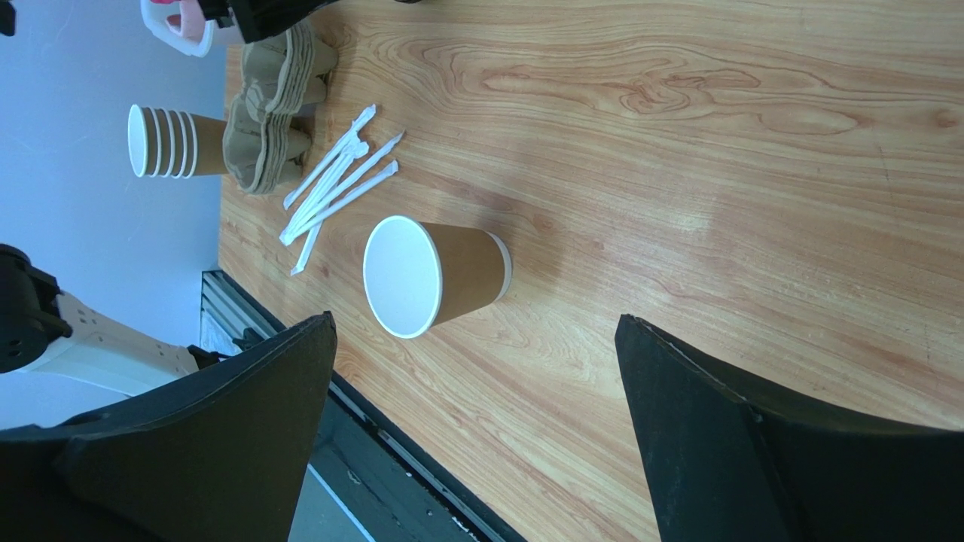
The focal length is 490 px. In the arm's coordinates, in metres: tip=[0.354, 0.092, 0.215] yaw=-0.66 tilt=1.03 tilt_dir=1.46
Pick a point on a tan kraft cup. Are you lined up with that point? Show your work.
Tan kraft cup: pixel (437, 268)
Spot straight below the gripper: (691, 281)
Gap right in the image ~ -0.133 m
Gap up in the image ~ 0.008 m
Image right, in the arm's axes = (cos(yaw), sin(yaw)) = (cos(-0.66), sin(-0.66)) = (0.790, -0.613)
Image up, in the arm's axes = (-sin(yaw), cos(yaw)) = (0.613, 0.790)
Move = gap right * image right + gap up * image up = -0.133 * (0.790, -0.613) + 0.008 * (0.613, 0.790) = (-0.100, 0.088) m
Goal = tip + move = (0.354, 0.092) + (-0.100, 0.088) = (0.254, 0.180) m
Distance to move = sqrt((-0.100)**2 + 0.088**2) = 0.133 m
Lined up (within 0.02 m)? 0.133 >= 0.02, so no
